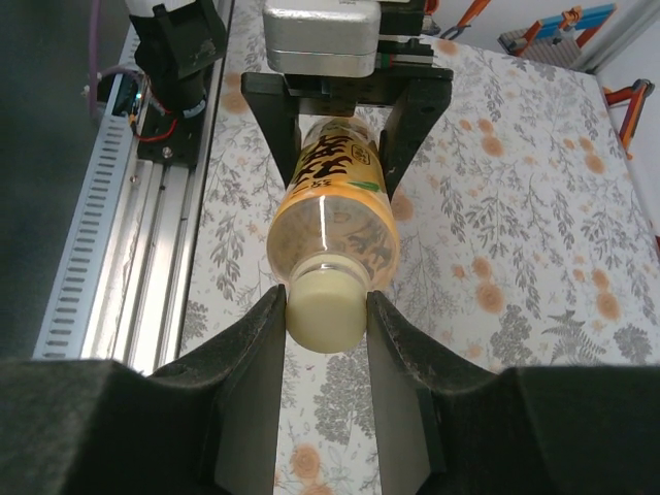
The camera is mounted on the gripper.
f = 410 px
Q: Which way must the floral table cover at column 530, row 257 move to reach the pale yellow bottle cap at column 326, row 306, left or right?
A: left
Q: With the gripper fingers opening to 1 cm, is the pale yellow bottle cap at column 326, row 306 narrow enough to fit between them? Reply YES or NO.
A: NO
Q: Tell me whether the floral table cover at column 530, row 257 has to head closer to the camera or farther from the camera to reach the pale yellow bottle cap at column 326, row 306.
A: closer
